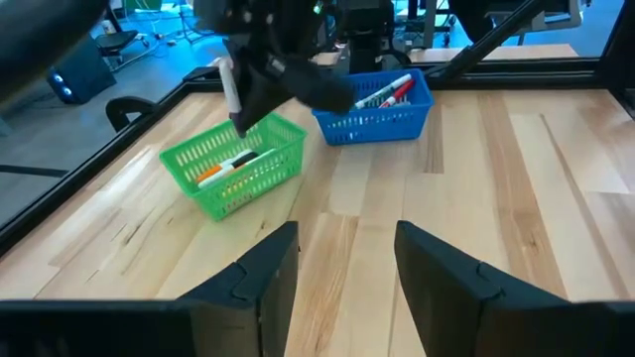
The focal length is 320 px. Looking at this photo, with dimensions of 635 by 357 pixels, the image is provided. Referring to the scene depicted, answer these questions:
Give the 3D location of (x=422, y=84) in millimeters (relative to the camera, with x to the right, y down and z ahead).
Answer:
(137, -129, 428)

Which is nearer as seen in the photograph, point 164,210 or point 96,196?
point 164,210

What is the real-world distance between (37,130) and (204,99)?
114.03 inches

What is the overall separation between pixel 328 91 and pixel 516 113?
1.107 feet

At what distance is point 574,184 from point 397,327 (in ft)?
0.83

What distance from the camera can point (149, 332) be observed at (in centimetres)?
3.6

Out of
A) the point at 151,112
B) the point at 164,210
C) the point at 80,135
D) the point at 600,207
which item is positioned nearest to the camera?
the point at 600,207

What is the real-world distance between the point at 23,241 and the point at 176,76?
3.11 metres

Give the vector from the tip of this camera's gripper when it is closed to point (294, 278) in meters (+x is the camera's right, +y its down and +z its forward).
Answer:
(-0.017, 0.009, -0.017)

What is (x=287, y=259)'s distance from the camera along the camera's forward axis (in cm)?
8.1

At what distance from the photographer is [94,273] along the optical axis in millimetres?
334

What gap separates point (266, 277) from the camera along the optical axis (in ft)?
0.22

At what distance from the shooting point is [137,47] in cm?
385.4

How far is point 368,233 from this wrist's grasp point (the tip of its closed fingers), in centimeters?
22.3

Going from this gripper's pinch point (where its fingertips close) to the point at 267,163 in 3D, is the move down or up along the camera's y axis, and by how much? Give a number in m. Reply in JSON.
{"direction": "up", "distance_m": 0.040}

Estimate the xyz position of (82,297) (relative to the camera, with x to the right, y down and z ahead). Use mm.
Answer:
(-233, 114, 313)

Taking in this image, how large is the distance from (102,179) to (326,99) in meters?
0.39

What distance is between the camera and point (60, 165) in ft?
7.08

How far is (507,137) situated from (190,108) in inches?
20.89

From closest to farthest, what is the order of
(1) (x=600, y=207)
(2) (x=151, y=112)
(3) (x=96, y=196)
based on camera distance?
(1) (x=600, y=207) < (3) (x=96, y=196) < (2) (x=151, y=112)

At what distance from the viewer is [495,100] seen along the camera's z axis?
0.48m

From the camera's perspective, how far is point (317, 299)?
0.28m

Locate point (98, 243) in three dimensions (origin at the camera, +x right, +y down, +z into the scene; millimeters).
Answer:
(-254, 71, 366)

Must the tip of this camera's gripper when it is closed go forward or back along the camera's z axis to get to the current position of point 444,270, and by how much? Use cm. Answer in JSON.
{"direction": "back", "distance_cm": 3.6}

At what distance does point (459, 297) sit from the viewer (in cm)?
6.7

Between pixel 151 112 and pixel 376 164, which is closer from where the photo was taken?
pixel 376 164

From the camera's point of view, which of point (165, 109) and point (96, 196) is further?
point (165, 109)
